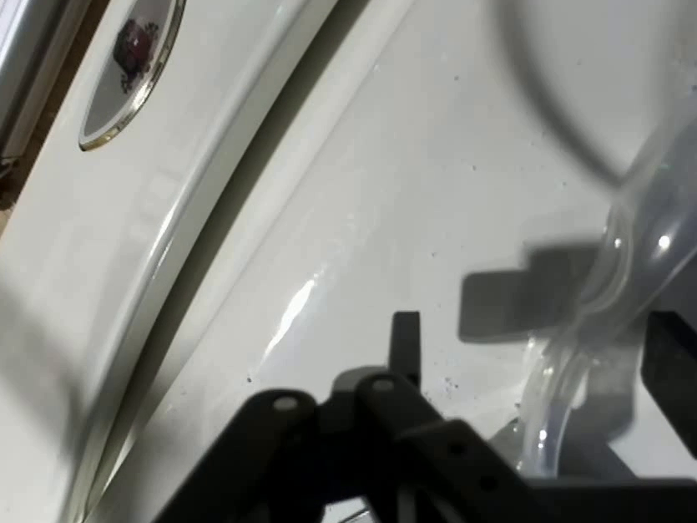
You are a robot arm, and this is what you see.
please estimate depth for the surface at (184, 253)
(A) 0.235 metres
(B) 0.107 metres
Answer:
(A)
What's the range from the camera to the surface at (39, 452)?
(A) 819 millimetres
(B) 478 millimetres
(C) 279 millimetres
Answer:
(C)
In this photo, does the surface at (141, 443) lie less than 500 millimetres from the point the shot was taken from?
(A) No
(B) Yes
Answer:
(B)
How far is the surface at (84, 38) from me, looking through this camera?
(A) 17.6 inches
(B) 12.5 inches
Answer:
(B)
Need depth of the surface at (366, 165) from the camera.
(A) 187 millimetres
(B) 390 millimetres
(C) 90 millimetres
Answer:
(A)
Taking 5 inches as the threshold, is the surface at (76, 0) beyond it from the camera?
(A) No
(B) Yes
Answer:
(B)
